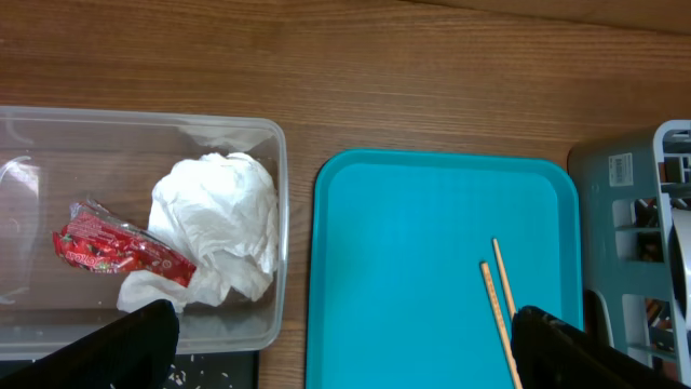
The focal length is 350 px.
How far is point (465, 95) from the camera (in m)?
0.43
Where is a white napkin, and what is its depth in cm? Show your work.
Pixel: (214, 206)
Edge pixels: (197, 161), (197, 300)
Apparent size = 300 − 161 = 139 px
Actual size ≈ 13.7 cm
Depth = focal length × actual size ÷ apparent size = 350 × 13.7 ÷ 139 = 34.5 cm
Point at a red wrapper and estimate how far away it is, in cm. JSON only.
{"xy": [102, 244], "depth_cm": 32.4}
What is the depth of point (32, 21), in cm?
37.2
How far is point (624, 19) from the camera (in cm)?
45.8
